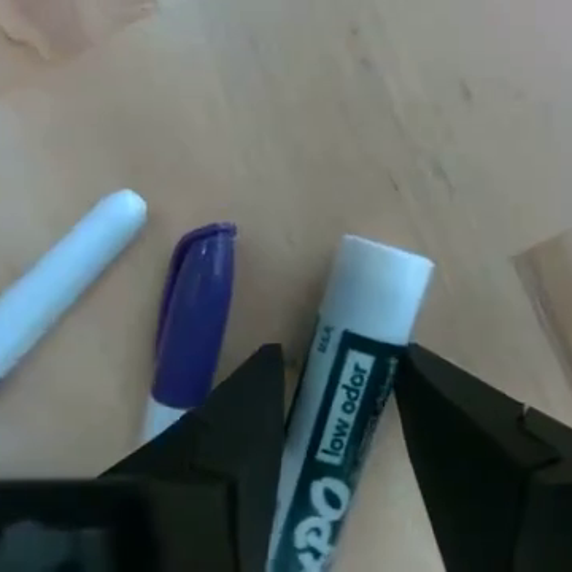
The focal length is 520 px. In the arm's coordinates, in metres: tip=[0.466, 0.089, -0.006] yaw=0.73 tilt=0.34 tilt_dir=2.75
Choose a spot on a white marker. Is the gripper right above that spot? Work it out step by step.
White marker: pixel (345, 382)
Going straight down, the gripper lands at: (353, 369)
Error right in the image ≈ 0.000 m
Error up in the image ≈ 0.001 m
Image right, in the arm's axes = (cos(yaw), sin(yaw)) = (cos(0.73), sin(0.73)) = (0.745, 0.667)
Image up, in the arm's axes = (-sin(yaw), cos(yaw)) = (-0.667, 0.745)
Move = error right * image right + error up * image up = 0.000 * (0.745, 0.667) + 0.001 * (-0.667, 0.745) = (-0.001, 0.001) m
Target = tip + move = (0.466, 0.089) + (-0.001, 0.001) = (0.465, 0.090) m
Distance to move = sqrt((-0.001)^2 + 0.001^2) = 0.001 m
Lined up (within 0.02 m)? 0.001 < 0.02, so yes
